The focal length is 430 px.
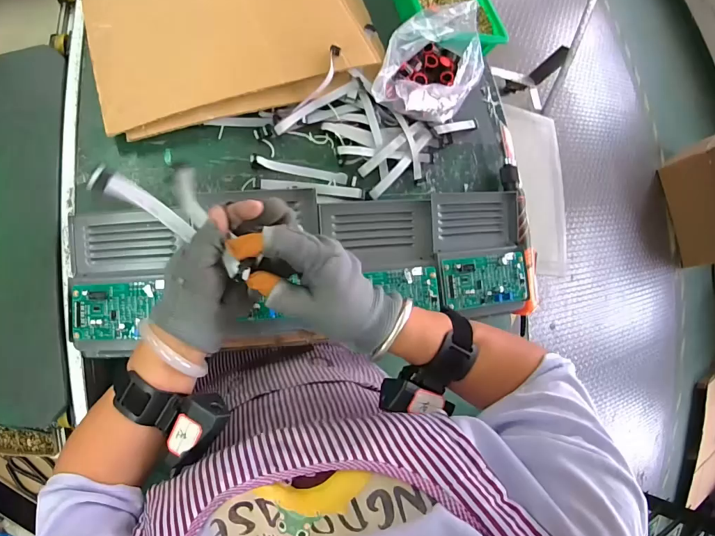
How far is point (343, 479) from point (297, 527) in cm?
4.4

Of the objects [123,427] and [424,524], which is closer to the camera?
[424,524]

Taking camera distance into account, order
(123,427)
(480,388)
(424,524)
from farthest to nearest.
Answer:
(480,388) → (123,427) → (424,524)

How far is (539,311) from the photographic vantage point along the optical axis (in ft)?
5.42

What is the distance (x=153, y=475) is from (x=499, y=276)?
1.587 feet

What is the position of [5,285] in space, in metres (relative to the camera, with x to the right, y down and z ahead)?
(-0.472, 0.032, 0.437)

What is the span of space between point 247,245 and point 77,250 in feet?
0.94

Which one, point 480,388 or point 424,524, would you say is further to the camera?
point 480,388

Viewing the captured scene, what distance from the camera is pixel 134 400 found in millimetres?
290

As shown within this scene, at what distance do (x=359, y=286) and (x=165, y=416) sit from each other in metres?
0.18

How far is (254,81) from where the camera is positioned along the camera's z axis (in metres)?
0.52

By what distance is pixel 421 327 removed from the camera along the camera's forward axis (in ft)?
1.13

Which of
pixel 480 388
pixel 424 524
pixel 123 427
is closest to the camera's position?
pixel 424 524

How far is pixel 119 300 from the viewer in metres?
0.43

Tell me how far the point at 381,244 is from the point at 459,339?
0.23 meters

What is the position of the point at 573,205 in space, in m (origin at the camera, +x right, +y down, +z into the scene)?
(1.027, -0.262, 1.792)

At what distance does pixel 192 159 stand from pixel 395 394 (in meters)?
0.40

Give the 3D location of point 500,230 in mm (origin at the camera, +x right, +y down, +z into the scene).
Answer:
(215, -52, 610)

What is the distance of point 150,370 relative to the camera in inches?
11.70

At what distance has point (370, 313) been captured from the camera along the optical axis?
0.32m

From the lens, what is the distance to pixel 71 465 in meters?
0.27

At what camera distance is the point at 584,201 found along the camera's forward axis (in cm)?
183.8
